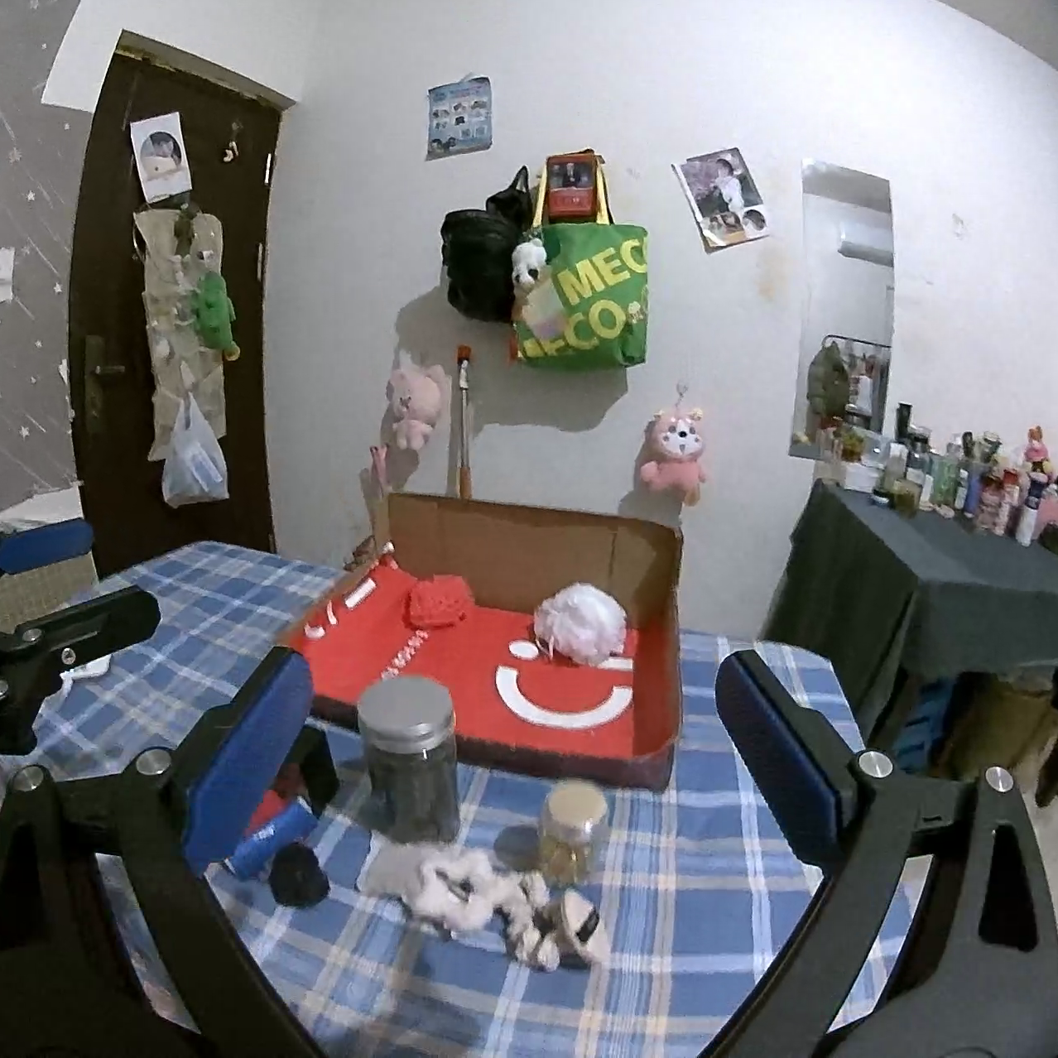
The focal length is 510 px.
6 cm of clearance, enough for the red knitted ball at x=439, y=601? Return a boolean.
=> false
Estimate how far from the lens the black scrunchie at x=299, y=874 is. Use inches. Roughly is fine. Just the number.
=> 9
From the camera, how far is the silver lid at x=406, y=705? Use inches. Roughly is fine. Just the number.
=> 11
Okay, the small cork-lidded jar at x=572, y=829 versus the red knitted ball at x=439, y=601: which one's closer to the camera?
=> small cork-lidded jar
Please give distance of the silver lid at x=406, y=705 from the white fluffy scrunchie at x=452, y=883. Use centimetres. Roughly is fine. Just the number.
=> 12
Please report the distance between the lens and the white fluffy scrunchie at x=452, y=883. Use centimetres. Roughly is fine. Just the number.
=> 26
